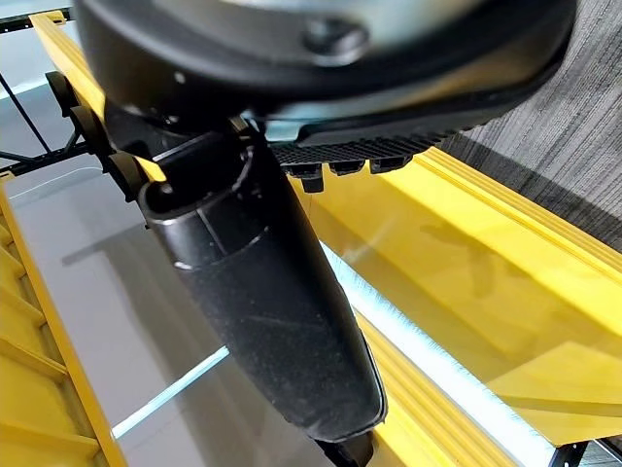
Operator: Find the depth of point x=520, y=191. Use centimeters. Leave out the unit.
Robot: 65.0
Operator: Depth reading at point x=587, y=201 in centimeters? Leave out the unit.
Robot: 56.5
Operator: Would you say point x=58, y=91 is behind point x=499, y=136, depth-wise, from the camera's view?
Robot: Yes.
Operator: I want to know how far point x=567, y=388 is from the camera. Use centimeters. Leave out the unit.
Robot: 58.3
Operator: How far back from the lens is point x=493, y=168 in centimeters? Leave out the unit.
Robot: 67.3
Operator: Depth of point x=170, y=170 from the viewer in centimeters? Leave out the unit.
Robot: 5.6
Operator: Give an estimate of the distance between point x=567, y=388 and point x=587, y=201. Use centimeters. Leave out the unit.
Robot: 37.3
